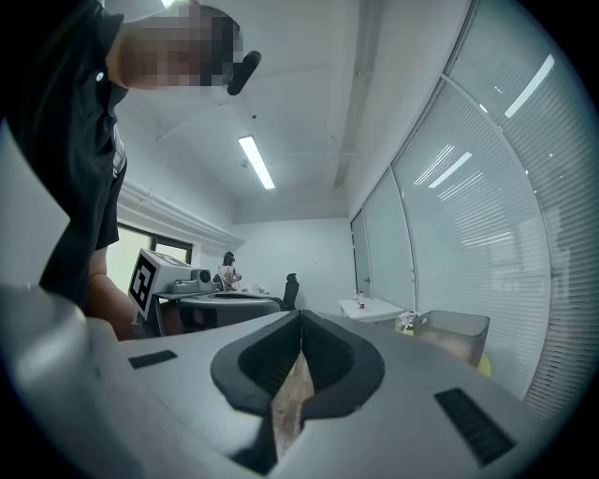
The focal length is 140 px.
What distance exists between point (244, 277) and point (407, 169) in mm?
3655

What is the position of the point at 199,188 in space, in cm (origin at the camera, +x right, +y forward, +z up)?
(-202.2, 239.1, 104.4)

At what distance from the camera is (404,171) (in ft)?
3.808

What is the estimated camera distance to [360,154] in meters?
2.165

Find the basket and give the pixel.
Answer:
[455,333]

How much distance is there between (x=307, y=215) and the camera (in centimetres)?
351.2

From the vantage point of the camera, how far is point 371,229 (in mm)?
2166

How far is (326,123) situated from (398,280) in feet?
8.148

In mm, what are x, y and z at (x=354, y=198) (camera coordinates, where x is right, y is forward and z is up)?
(1139, 2860, 896)

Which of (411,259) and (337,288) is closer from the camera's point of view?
(411,259)

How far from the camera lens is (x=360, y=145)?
2.102m

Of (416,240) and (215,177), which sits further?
(215,177)

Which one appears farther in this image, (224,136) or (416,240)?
(224,136)

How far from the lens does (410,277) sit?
3.895 ft

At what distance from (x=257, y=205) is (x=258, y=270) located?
1.748 metres

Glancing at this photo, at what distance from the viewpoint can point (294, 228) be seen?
11.378 ft

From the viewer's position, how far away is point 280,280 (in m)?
3.234

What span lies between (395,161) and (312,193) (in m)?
2.508
